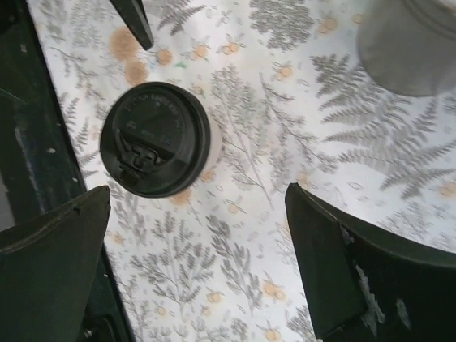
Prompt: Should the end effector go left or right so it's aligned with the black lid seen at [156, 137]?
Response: Left.

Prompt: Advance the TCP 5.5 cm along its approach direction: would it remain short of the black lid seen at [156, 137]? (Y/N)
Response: Y.

